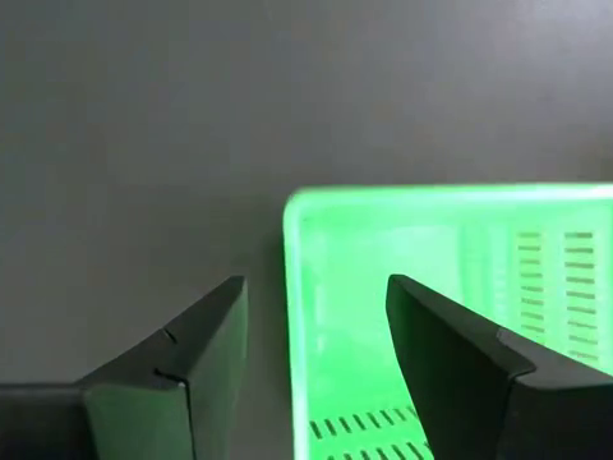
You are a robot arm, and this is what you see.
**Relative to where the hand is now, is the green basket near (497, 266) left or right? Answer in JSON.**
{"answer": "right"}

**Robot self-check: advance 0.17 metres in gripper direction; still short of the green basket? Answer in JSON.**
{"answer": false}

